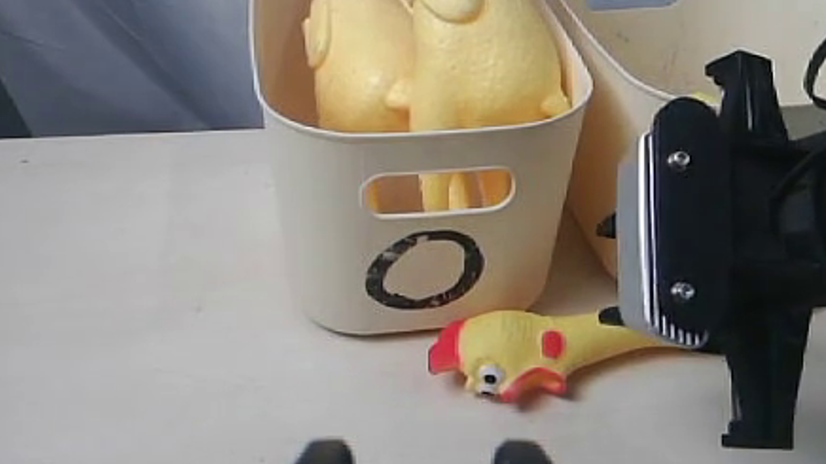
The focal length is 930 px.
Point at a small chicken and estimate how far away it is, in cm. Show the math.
Position in the image: (508, 355)
Edge pixels: (550, 317), (550, 391)
Apparent size = 391 - 317 = 74 px
Physical size ≈ 4.0 cm
Depth = focal length × physical size / apparent size = 930 × 4.0 / 74 = 50.3 cm
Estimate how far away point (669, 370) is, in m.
0.529
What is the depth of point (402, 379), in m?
0.519
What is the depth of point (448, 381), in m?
0.518
